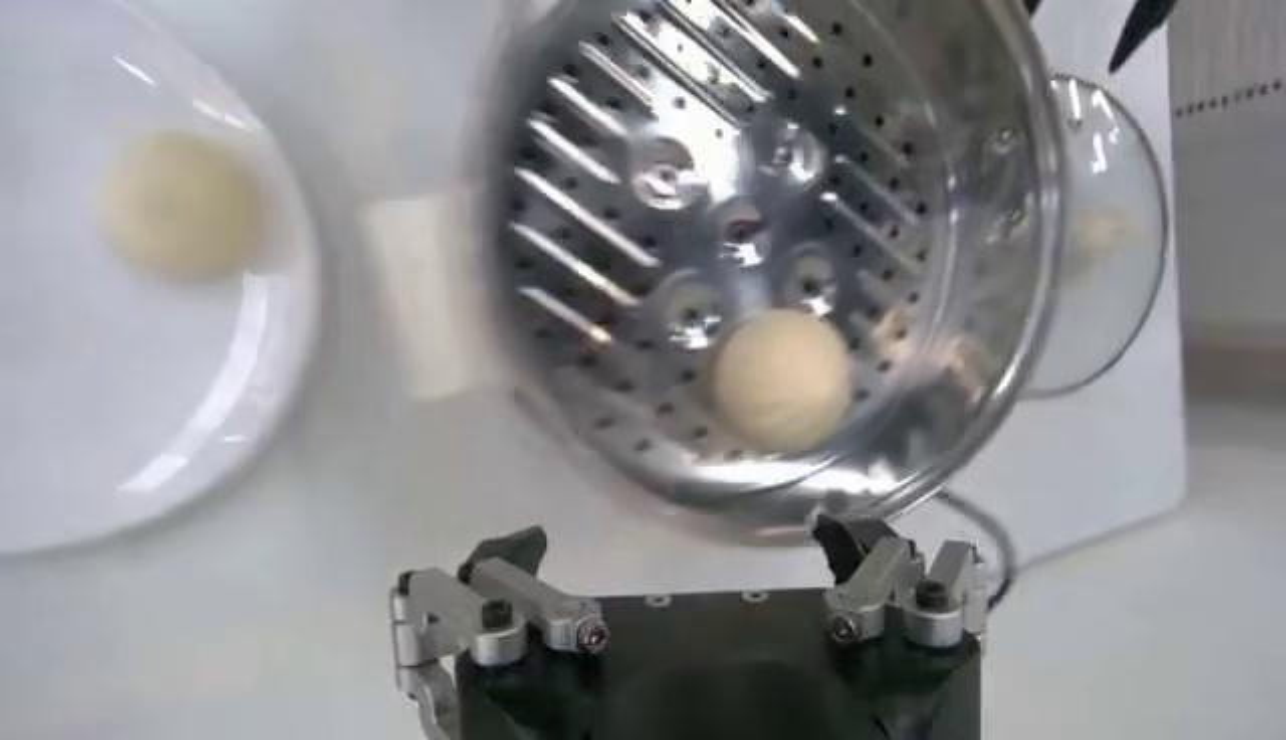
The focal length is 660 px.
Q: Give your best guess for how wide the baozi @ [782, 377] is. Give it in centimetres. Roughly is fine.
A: 8cm
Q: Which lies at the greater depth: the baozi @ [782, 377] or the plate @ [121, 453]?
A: The plate
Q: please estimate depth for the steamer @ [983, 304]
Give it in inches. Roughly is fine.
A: 15in
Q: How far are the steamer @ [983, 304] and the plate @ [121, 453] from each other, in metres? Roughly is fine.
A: 0.52m
